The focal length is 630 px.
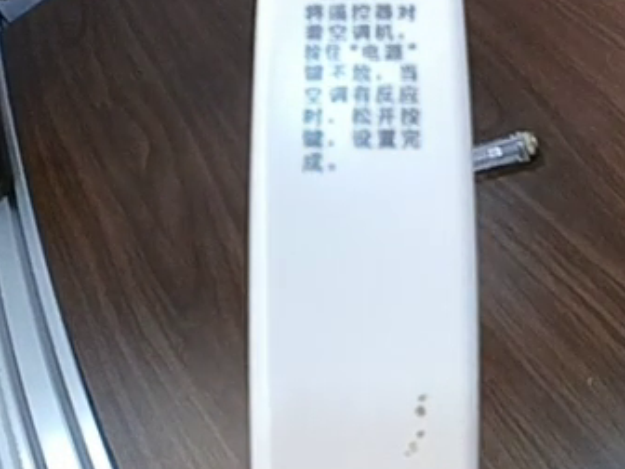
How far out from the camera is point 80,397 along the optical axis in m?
0.329

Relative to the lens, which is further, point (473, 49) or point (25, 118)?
point (25, 118)

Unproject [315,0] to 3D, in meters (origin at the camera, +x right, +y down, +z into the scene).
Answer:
(0.000, -0.031, 0.080)

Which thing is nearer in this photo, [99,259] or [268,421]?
[268,421]

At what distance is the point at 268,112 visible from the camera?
0.078 m

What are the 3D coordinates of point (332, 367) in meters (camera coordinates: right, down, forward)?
(0.002, 0.016, 0.073)

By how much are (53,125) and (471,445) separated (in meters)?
0.462

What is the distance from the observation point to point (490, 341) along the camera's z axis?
0.276 m

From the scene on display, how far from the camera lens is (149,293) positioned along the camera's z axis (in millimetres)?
350

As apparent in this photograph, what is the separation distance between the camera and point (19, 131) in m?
0.473

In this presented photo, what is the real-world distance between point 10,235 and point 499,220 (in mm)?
325

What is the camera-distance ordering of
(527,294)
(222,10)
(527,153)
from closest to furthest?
(527,294), (527,153), (222,10)

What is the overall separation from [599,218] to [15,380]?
0.340 metres

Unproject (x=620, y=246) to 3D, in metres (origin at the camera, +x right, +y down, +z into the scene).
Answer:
(0.147, 0.006, 0.278)

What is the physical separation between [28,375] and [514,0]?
1.259ft

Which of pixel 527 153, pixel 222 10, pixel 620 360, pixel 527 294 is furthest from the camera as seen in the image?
pixel 222 10

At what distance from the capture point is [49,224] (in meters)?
0.407

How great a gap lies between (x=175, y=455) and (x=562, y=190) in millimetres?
235

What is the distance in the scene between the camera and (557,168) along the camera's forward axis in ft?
1.015

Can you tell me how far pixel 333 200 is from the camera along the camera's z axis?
7.6cm

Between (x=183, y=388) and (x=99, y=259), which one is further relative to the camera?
(x=99, y=259)

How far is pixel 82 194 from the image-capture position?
1.345 ft
